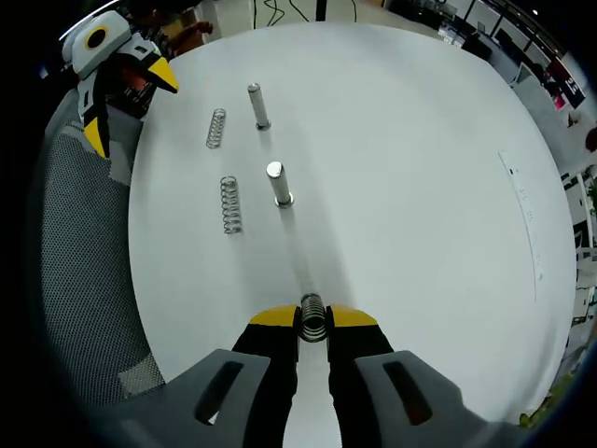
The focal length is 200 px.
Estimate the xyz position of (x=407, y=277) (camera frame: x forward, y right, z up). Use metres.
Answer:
(0.159, 0.092, -0.051)

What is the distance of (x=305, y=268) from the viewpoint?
0.161 m

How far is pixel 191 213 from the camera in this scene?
0.173 m

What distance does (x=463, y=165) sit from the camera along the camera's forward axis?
0.193 metres

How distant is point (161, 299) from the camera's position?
0.492ft

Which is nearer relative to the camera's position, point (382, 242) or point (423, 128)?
point (382, 242)

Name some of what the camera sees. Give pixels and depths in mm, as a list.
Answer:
- held spring (313, 317): 111 mm

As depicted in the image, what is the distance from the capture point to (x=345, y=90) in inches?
8.56

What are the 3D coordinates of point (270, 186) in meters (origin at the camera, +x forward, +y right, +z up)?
(0.180, -0.033, 0.033)

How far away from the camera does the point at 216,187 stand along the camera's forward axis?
18.0cm

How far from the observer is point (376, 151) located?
191 millimetres

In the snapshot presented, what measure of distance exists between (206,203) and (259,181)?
5.7 centimetres

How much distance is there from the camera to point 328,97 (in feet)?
0.697

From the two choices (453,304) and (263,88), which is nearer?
(453,304)

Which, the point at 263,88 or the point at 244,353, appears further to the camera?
the point at 263,88

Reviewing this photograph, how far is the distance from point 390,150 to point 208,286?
22.8cm

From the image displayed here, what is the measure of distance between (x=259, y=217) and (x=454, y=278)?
20.6 cm

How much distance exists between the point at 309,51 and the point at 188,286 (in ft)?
1.255
